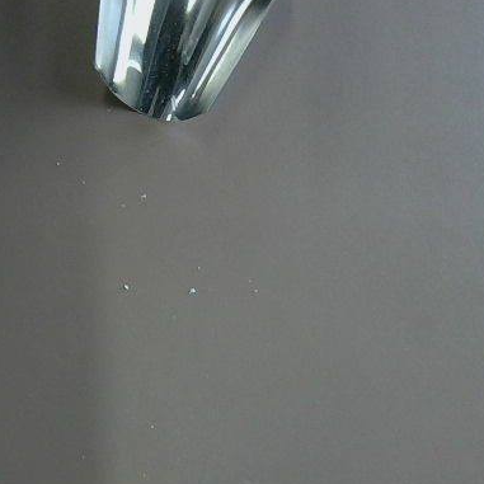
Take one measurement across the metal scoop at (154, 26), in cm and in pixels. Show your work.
Real span ~ 8.8 cm
Edge pixels: (97, 26), (259, 26)
Span in the image = 259 - 97 = 162 px
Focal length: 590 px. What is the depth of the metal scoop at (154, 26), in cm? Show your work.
Distance from the camera = focal length * real span / span in the image = 590 * 8.8 / 162 = 32.0 cm
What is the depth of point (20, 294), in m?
0.351
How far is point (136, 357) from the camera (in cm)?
35.5
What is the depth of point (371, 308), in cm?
35.3
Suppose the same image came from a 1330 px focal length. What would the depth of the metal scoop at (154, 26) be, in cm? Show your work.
Distance from the camera = focal length * real span / span in the image = 1330 * 8.8 / 162 = 72.2 cm
